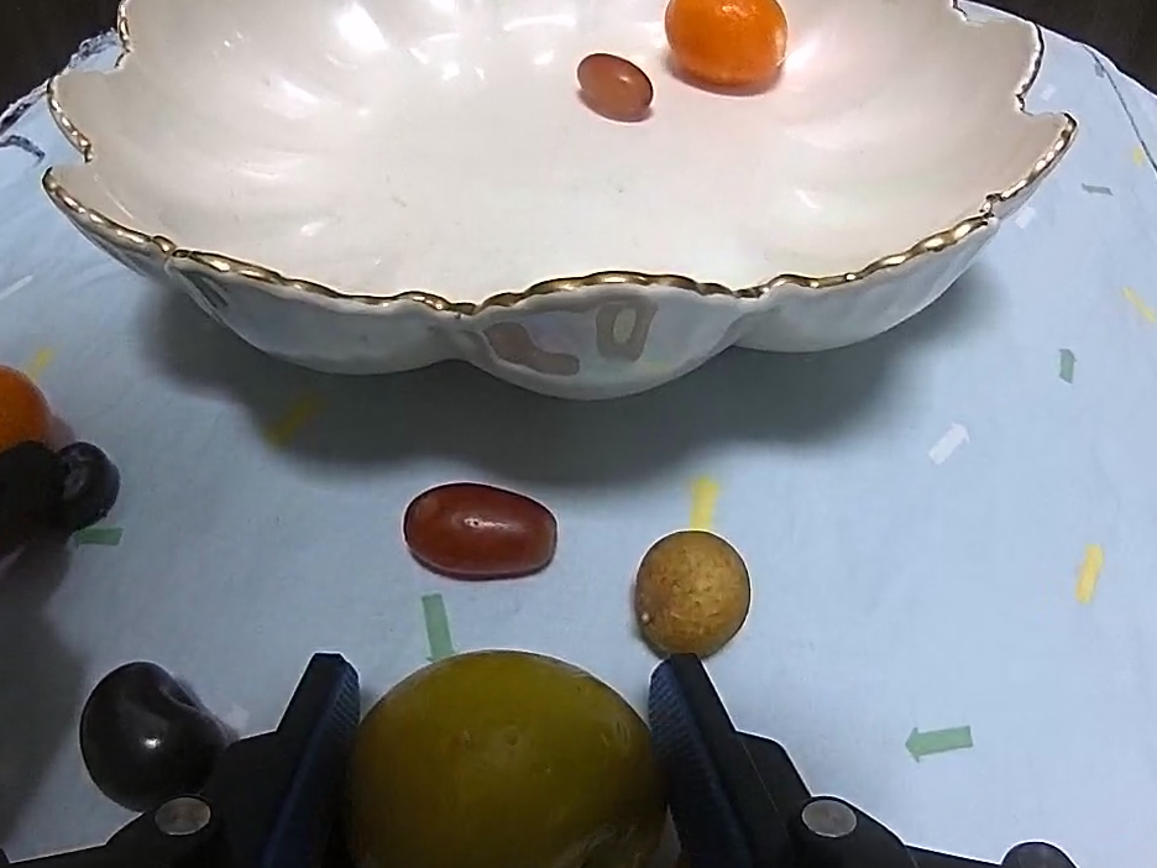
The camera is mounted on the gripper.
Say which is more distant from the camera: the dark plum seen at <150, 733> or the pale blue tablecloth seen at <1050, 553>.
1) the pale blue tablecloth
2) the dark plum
1) the pale blue tablecloth

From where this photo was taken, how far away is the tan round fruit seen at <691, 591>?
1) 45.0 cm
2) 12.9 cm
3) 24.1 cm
2) 12.9 cm

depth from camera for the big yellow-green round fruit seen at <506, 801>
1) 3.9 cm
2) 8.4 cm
2) 8.4 cm

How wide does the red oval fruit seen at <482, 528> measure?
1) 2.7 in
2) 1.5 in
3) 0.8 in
3) 0.8 in

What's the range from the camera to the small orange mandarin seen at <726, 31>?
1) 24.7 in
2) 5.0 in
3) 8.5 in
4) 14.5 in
3) 8.5 in

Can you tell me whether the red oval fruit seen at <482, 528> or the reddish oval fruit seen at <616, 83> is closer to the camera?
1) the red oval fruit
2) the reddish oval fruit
1) the red oval fruit

